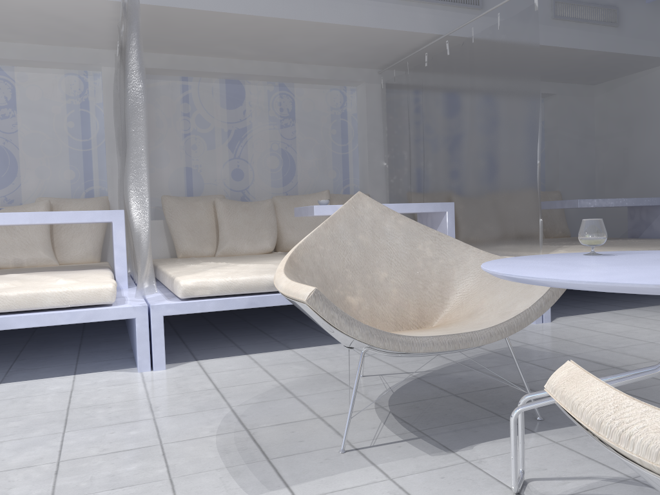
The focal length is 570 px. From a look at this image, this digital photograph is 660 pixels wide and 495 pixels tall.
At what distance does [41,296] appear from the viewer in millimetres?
2415

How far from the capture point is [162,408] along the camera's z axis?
2.02m

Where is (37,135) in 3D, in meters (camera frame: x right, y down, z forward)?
(-2.23, -0.85, 4.34)

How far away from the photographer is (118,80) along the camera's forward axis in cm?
399

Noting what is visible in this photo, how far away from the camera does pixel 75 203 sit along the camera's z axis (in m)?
4.24

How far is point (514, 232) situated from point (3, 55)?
374cm

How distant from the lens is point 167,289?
124 inches

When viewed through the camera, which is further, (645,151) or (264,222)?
(645,151)

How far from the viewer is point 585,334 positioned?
119 inches

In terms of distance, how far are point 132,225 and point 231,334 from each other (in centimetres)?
103

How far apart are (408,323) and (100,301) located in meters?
1.37

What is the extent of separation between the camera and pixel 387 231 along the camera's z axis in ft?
7.30

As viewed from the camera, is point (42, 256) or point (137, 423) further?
point (42, 256)

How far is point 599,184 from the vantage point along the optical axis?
20.1 feet

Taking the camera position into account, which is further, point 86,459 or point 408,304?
point 408,304

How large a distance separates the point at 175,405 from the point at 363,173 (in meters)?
3.54

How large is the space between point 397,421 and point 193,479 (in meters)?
0.67

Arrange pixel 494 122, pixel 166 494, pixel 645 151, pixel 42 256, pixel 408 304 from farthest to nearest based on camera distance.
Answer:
pixel 645 151 → pixel 42 256 → pixel 494 122 → pixel 408 304 → pixel 166 494

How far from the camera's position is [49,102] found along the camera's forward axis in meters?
4.36

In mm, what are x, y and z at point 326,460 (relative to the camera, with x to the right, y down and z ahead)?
(-10, 573, 1539)

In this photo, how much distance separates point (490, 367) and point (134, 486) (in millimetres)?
1541

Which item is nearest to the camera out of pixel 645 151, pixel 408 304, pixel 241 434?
pixel 241 434

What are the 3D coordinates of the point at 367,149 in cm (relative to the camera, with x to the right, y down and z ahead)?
(33, -88, 516)
